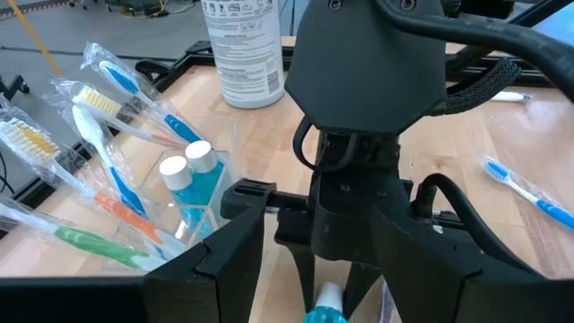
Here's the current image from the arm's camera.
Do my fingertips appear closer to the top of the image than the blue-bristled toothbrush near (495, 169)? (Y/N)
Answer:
N.
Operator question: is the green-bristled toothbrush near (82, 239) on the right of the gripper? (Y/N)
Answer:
N
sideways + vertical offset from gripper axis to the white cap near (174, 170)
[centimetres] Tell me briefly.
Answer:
Move the gripper 10.5cm to the left and 3.0cm down.
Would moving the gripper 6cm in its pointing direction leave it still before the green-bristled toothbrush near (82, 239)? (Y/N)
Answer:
Y
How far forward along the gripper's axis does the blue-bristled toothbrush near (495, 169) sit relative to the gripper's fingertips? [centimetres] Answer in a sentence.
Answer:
The gripper's remaining advance to be level with the blue-bristled toothbrush near (495, 169) is 21.2cm.
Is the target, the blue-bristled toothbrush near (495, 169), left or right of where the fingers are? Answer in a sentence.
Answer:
For alignment with the blue-bristled toothbrush near (495, 169), the direction of travel is right.
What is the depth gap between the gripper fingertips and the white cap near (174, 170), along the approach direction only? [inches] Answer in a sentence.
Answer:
The axial distance from the jaws to the white cap near (174, 170) is 4.9in.
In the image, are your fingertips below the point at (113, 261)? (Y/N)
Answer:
N.
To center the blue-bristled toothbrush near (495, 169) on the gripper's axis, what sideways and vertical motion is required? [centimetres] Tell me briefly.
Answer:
Move the gripper 22.5cm to the right and 6.2cm down.
